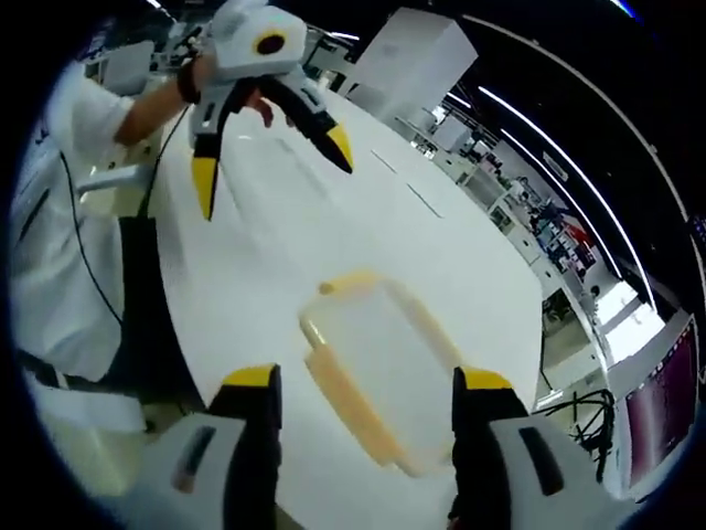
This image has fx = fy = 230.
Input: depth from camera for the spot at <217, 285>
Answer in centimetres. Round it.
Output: 17 centimetres.
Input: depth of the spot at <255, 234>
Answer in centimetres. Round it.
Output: 23 centimetres.
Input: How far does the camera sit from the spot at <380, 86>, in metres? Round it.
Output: 2.52 metres.
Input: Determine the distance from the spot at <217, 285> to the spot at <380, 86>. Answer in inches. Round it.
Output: 138 inches.
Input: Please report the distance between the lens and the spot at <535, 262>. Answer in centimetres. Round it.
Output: 189 centimetres.
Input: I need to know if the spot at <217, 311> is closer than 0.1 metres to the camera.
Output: No.
